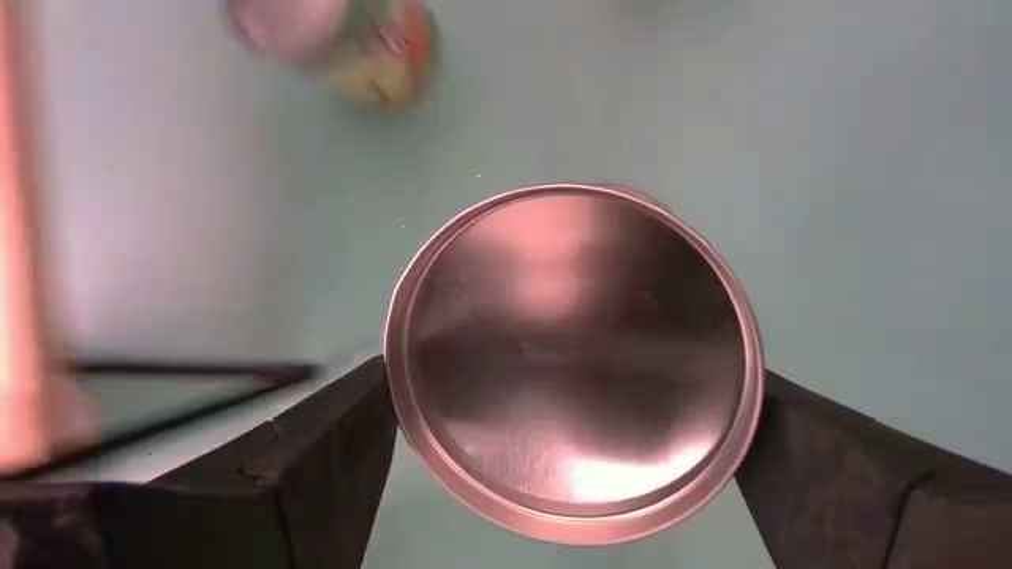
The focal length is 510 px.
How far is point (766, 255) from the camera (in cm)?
23.4
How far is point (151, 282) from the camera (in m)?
0.34
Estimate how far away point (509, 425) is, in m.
0.10
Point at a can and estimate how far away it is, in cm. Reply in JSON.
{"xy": [359, 41], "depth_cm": 21.1}
